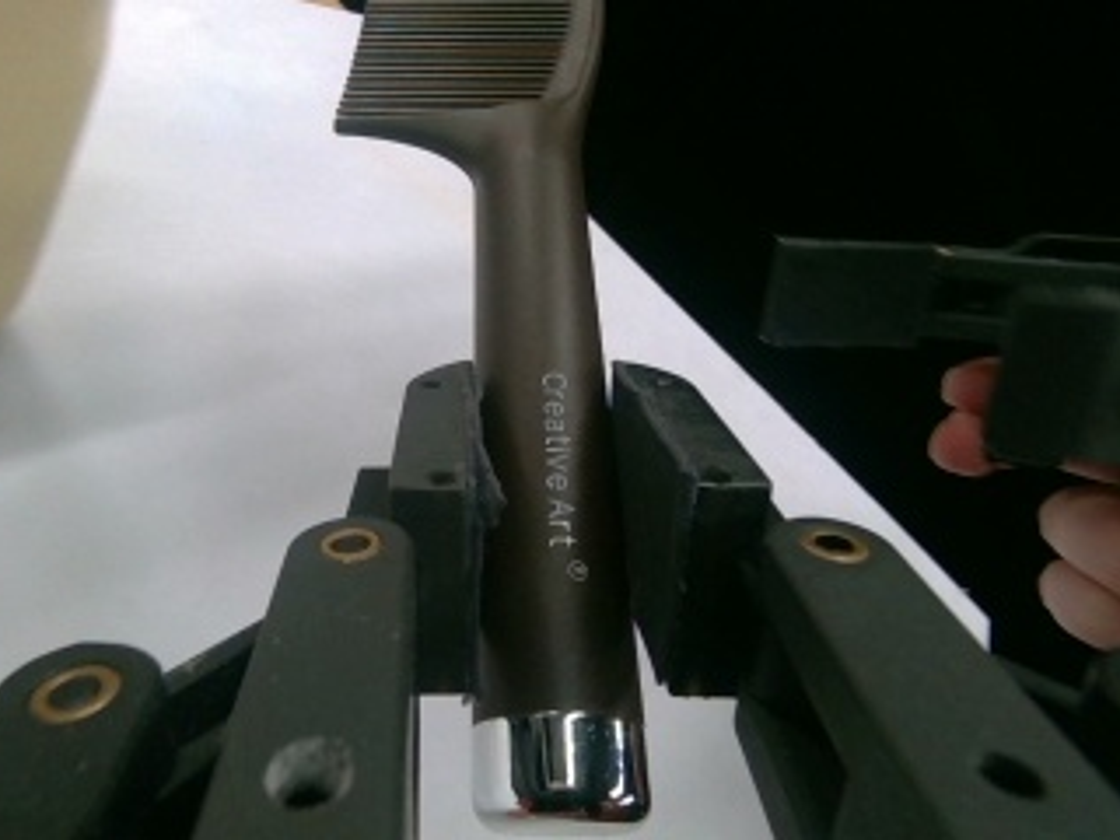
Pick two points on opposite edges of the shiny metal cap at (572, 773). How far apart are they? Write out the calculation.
True size ≈ 1.8 cm
Endpoints: (474, 773), (645, 773)
Apparent size = 645 - 474 = 171 px
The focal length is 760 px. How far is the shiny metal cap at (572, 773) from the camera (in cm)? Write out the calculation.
Distance = focal length × true size / apparent size = 760 × 1.8 / 171 = 8.0 cm
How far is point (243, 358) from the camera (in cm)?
22.1
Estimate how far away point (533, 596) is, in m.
0.084
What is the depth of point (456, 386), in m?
0.099
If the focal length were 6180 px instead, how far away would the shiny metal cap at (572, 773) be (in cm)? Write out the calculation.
Distance = focal length × true size / apparent size = 6180 × 1.8 / 171 = 65.1 cm
